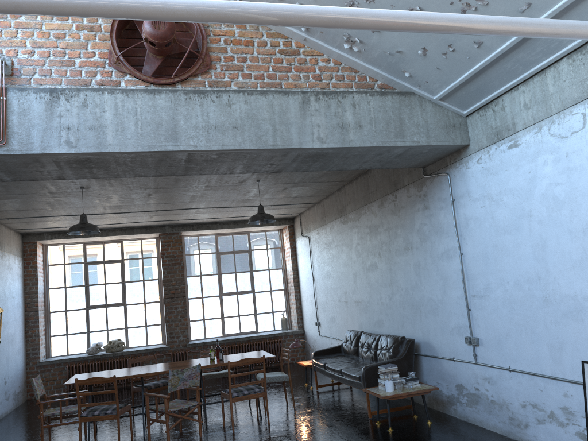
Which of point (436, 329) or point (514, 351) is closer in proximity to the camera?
point (514, 351)

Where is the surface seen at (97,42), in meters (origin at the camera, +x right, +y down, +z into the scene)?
(-2.05, -1.85, 5.32)

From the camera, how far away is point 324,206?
11.5m

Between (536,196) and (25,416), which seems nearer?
(536,196)

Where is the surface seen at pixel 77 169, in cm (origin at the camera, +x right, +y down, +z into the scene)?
(-237, -56, 558)

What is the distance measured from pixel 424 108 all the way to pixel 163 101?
3.01 metres

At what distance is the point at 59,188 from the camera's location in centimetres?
827

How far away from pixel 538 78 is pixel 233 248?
34.3 feet

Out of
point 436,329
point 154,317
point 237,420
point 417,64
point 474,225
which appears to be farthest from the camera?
point 154,317

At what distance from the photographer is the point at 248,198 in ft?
35.3

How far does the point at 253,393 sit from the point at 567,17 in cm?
599

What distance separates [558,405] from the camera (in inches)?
198

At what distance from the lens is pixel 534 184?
5.18 meters

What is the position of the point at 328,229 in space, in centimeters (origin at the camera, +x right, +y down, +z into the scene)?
(77, 20, 1133)

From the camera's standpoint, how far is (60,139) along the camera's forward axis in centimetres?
497

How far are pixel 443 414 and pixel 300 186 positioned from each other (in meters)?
4.88

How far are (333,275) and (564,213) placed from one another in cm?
674

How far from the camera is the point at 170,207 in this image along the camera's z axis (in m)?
10.8

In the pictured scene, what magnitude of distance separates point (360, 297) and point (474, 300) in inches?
143

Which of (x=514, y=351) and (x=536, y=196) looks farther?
(x=514, y=351)

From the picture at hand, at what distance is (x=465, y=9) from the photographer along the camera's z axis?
4.60 metres

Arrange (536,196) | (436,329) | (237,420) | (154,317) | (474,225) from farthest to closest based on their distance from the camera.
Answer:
(154,317)
(237,420)
(436,329)
(474,225)
(536,196)

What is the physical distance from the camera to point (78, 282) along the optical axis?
43.5ft
